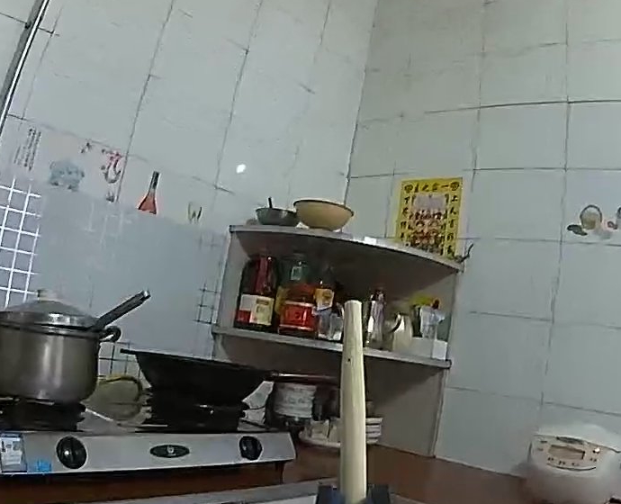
Q: Which of these is closer to the viewer: point (292,361) or point (205,460)?
A: point (205,460)
Q: Compute the depth of point (151,245) in camera coordinates. (in m) Roughly is fine.
A: 1.5 metres
Q: camera to the steel gas stove at (127,442) distance pls
(in m) Roughly is fine.
A: 0.9 metres
Q: Point to a white rice cooker, then give the depth in m.
A: (577,464), 1.1 metres
